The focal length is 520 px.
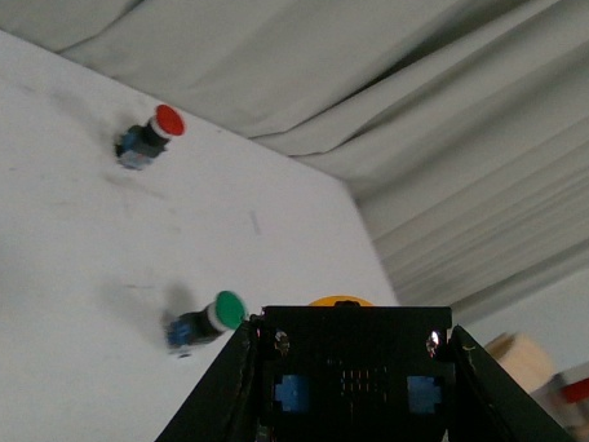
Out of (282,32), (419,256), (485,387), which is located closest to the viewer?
(485,387)

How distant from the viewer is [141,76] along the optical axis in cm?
61.3

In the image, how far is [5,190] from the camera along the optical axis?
415 mm

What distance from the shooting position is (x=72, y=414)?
1.218ft

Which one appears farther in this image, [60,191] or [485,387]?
[60,191]

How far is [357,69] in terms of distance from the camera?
2.330ft

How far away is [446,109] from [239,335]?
0.841 meters

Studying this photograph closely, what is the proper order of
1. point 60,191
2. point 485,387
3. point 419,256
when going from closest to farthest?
point 485,387 → point 60,191 → point 419,256

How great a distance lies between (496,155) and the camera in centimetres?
101.6

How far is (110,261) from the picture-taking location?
18.49 inches

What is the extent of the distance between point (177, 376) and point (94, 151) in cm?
23.9

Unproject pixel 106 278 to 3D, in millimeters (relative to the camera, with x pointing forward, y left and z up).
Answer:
(456, 166, -51)

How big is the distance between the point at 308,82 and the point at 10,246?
0.448 m

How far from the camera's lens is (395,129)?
89.2 cm

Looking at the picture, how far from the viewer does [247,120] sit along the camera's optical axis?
767 mm

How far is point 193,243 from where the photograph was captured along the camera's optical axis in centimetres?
57.8

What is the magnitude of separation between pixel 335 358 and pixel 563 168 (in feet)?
4.072

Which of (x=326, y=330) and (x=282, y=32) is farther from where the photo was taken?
(x=282, y=32)

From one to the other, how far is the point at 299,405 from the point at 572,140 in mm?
1147

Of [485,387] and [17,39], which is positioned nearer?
[485,387]

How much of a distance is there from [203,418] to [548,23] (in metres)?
0.827

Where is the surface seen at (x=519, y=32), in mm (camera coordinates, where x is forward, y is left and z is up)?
(753, -334, 279)

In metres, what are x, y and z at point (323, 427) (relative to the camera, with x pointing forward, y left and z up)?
(0.085, -0.005, -0.034)
